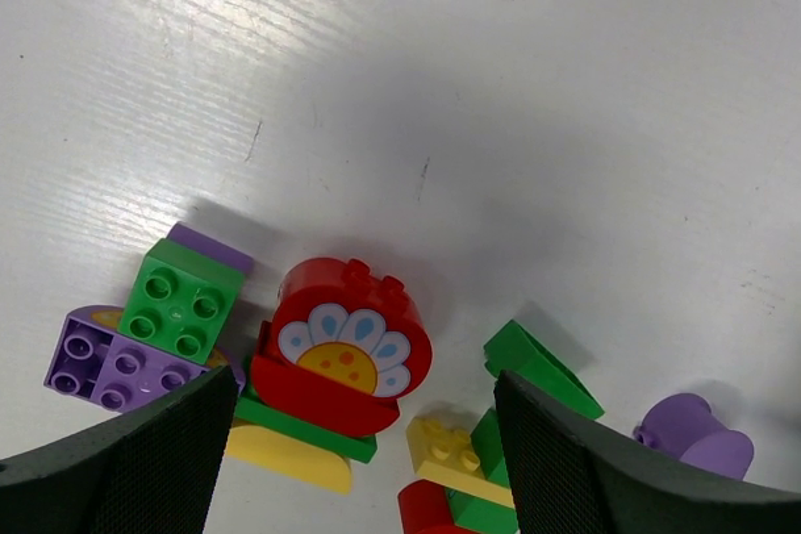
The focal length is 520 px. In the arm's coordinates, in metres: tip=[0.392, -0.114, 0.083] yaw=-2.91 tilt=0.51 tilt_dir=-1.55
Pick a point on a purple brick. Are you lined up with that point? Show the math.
Purple brick: at (103, 366)
Where the gripper would land: (354, 320)
Offset right in the picture ≈ -0.089 m
Offset up in the picture ≈ -0.013 m
Picture right, in the arm's axes = (cos(yaw), sin(yaw)) = (cos(-2.91), sin(-2.91)) = (-0.973, -0.230)
Picture up, in the arm's axes = (-sin(yaw), cos(yaw)) = (0.230, -0.973)
Move = offset right × picture right + offset up × picture up = -0.089 × (-0.973, -0.230) + (-0.013) × (0.230, -0.973) = (0.084, 0.033) m
Goal = tip + move = (0.392, -0.114) + (0.084, 0.033) = (0.476, -0.081) m
Length of the move = √(0.084² + 0.033²) = 0.090 m
Lined up (within 0.02 m)? 0.090 ≥ 0.02, so no
